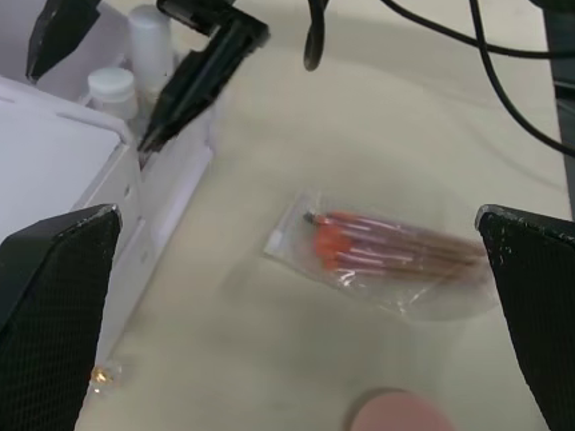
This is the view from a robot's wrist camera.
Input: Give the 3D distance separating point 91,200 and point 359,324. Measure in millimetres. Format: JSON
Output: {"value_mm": 175}
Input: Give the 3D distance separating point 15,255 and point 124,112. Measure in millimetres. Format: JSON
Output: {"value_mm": 204}
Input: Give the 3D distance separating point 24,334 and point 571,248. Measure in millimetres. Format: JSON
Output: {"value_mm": 73}
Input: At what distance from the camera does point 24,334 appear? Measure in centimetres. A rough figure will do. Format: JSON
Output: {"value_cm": 6}
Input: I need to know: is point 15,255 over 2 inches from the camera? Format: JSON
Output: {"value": true}
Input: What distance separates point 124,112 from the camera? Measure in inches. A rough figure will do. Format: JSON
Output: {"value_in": 10}
